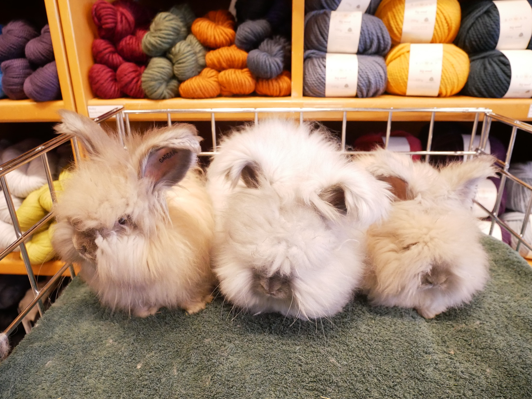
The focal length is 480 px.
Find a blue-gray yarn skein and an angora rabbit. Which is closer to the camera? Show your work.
Blue-gray yarn skein: pixel (367, 33), depth ~ 85.9 cm
Angora rabbit: pixel (137, 218), depth ~ 62.4 cm
Comparison: 62.4 < 85.9
Closer to the camera: angora rabbit
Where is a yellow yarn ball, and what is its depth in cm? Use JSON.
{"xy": [448, 69], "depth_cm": 86.2}
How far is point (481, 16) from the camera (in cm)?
87.0
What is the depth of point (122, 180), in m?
0.619
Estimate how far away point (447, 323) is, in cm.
68.6
